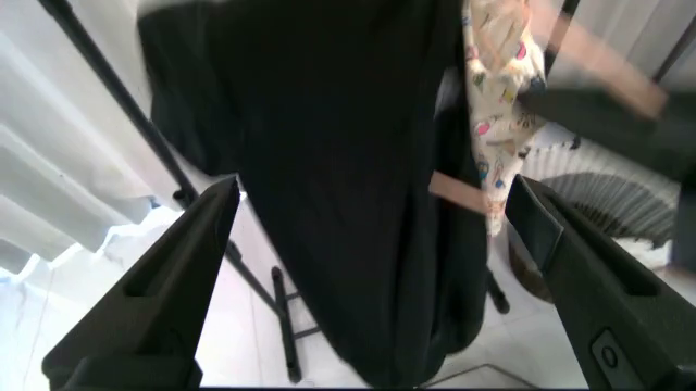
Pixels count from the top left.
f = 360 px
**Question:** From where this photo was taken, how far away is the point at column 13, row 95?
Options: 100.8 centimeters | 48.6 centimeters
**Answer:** 100.8 centimeters

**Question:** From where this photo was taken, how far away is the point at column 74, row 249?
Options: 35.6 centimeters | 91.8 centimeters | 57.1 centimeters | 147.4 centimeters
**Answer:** 147.4 centimeters

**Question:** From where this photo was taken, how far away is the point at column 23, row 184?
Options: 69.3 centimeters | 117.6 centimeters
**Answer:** 117.6 centimeters

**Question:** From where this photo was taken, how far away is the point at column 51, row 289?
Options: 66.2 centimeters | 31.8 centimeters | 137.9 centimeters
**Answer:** 137.9 centimeters

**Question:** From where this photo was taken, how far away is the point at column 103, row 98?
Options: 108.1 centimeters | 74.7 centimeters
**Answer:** 108.1 centimeters

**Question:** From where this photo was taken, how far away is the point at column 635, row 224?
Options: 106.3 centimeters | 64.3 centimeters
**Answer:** 106.3 centimeters

